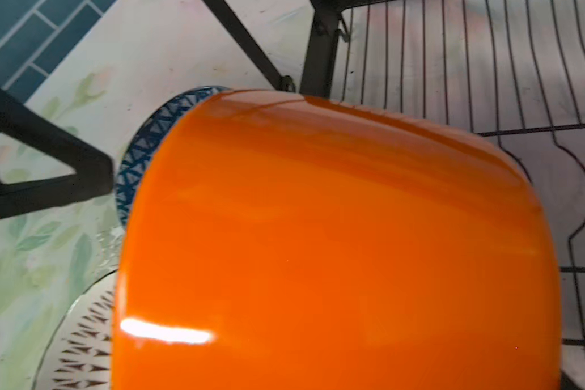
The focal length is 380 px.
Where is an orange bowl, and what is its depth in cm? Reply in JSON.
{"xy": [338, 306], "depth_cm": 5.2}
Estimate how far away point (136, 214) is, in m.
0.055
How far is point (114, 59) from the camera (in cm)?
52.1
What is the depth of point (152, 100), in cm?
45.6
